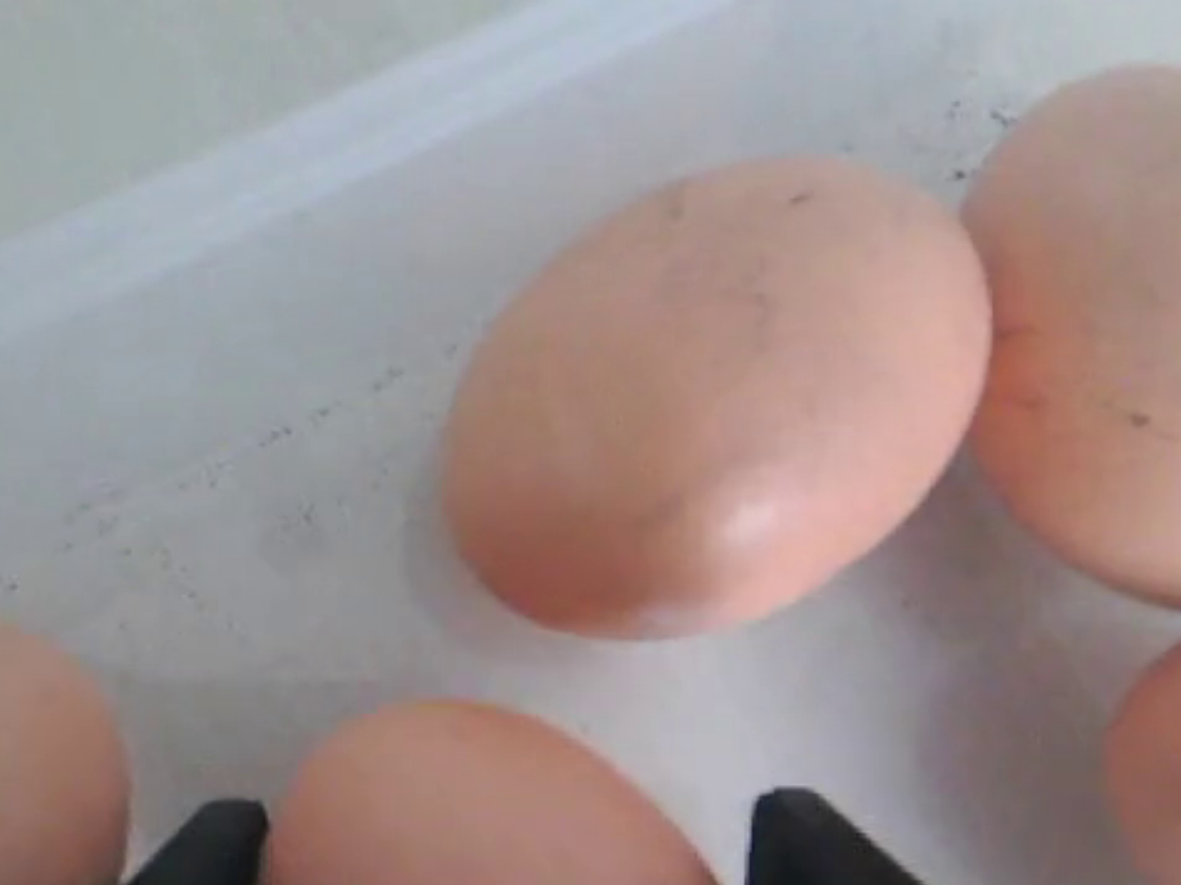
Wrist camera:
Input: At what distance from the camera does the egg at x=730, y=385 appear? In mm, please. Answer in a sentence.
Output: The egg at x=730, y=385 is at a depth of 104 millimetres.
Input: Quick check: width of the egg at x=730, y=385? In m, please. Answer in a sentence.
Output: The breadth of the egg at x=730, y=385 is about 0.039 metres.
